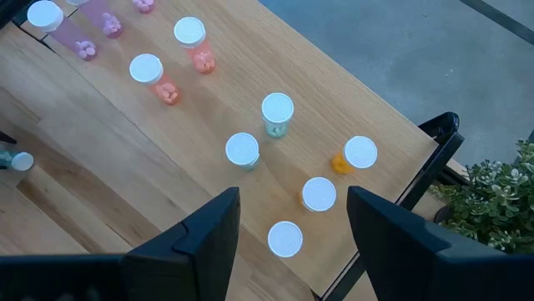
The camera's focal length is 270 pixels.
If the white cap near x=284, y=237 tows the bottle near x=47, y=17 behind it, which way is the pair heading in the image, right or left?
right
Excluding the object nearer the right edge of the view, which one remains, the bottle near x=47, y=17 or the white cap near x=284, y=237?
the bottle
